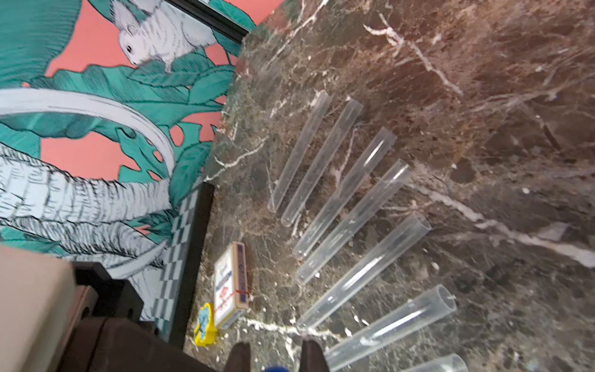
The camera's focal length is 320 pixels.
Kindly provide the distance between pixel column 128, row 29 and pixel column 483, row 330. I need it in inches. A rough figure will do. Close to 30 inches.
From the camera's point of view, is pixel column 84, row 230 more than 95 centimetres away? no
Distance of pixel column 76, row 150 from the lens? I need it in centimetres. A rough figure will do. Pixel column 76, row 150 sits about 60 centimetres away.
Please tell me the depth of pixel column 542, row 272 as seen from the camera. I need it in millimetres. Pixel column 542, row 272 sits about 175 millimetres away.
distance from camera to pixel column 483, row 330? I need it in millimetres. Roughly 189 millimetres from the viewpoint.
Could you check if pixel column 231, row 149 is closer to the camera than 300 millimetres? no
